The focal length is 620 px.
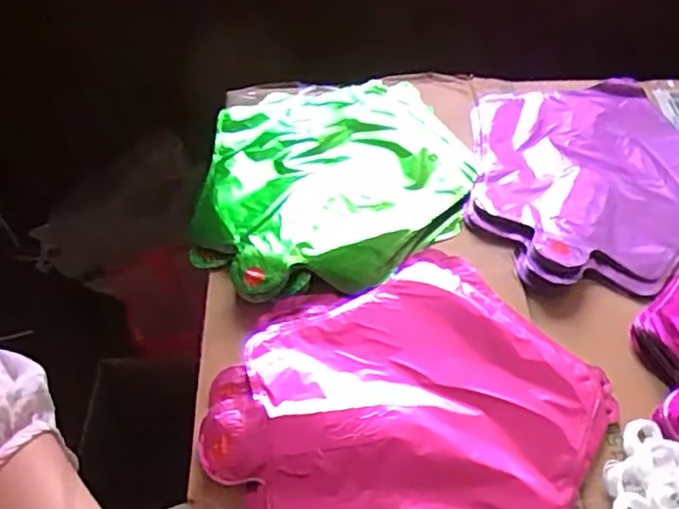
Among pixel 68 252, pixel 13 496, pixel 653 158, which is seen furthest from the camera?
pixel 68 252

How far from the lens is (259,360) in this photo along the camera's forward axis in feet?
1.453

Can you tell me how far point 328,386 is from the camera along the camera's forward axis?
429 millimetres

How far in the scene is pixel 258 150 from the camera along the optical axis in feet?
1.936

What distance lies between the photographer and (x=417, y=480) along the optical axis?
0.392m

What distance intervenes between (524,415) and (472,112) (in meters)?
0.347

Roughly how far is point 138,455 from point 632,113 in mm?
766

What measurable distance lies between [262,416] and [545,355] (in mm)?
206

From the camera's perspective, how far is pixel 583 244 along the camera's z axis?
50.6 cm

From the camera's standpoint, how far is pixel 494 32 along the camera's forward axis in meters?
0.979

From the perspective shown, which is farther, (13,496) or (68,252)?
(68,252)

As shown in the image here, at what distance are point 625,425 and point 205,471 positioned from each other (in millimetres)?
286

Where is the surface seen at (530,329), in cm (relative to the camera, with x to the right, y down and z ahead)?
(14.5, 5.7, 46.7)

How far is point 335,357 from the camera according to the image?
450 mm

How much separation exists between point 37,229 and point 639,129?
114.0 centimetres

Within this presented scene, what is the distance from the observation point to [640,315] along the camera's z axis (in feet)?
1.549

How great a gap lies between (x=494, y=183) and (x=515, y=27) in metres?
0.534

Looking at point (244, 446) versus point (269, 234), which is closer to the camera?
point (244, 446)

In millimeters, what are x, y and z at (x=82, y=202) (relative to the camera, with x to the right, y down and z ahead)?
(-494, -100, 1223)

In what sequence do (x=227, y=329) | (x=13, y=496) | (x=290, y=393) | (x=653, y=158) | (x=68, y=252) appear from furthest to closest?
(x=68, y=252) > (x=653, y=158) > (x=227, y=329) > (x=290, y=393) > (x=13, y=496)

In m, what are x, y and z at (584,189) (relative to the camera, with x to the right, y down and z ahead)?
(0.220, -0.058, 0.553)

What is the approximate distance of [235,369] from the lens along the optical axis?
0.448 meters

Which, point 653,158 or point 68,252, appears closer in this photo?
point 653,158
